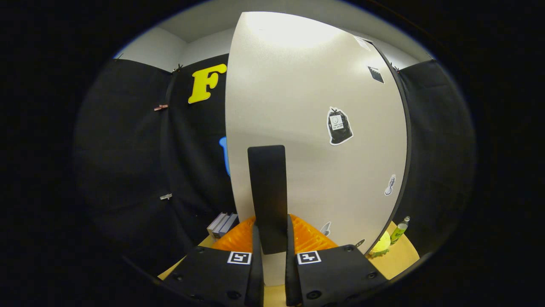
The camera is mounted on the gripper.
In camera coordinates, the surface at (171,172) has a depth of 67cm.
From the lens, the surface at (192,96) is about 62cm away.
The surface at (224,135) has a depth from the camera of 66cm.
